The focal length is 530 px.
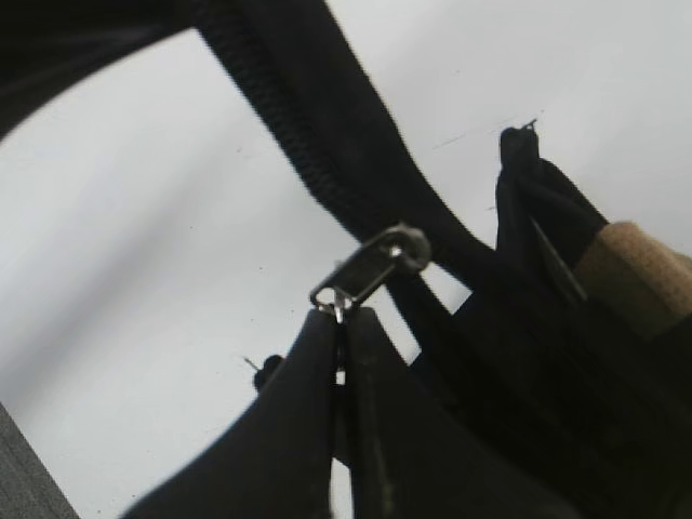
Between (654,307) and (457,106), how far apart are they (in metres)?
0.240

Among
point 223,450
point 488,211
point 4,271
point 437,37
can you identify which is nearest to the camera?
point 223,450

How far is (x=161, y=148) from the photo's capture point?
0.416 m

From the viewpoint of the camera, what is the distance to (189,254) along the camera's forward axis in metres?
0.375

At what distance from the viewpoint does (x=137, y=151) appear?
42.3cm

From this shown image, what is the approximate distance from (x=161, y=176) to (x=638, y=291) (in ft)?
1.170

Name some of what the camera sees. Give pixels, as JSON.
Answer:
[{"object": "black zip track", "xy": [315, 142]}]

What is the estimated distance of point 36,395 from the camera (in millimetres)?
380

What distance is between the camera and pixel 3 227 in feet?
1.464

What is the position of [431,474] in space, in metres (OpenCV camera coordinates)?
(0.010, 0.028, 0.063)

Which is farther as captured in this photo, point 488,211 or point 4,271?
point 4,271

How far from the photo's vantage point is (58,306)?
0.400 meters

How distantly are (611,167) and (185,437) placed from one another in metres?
0.299

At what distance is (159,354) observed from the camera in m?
0.357

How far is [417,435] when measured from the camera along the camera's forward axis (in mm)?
72

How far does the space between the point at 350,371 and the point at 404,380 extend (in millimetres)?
13

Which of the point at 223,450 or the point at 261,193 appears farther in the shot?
the point at 261,193

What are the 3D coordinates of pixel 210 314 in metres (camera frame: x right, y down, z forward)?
(-0.092, 0.049, 0.354)
